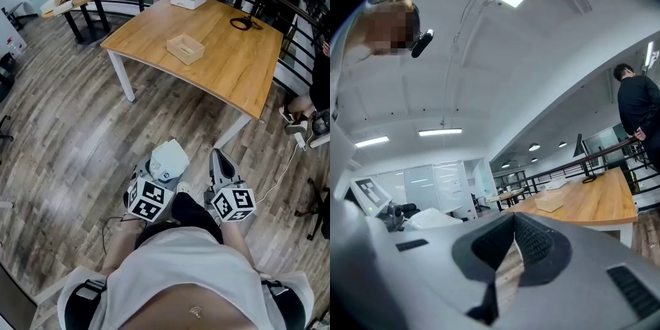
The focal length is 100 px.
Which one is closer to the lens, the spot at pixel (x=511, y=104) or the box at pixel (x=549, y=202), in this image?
The box at pixel (x=549, y=202)
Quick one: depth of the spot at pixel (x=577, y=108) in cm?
319 cm
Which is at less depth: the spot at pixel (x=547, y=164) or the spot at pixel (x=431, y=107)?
The spot at pixel (x=431, y=107)
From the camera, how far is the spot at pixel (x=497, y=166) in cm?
594 cm
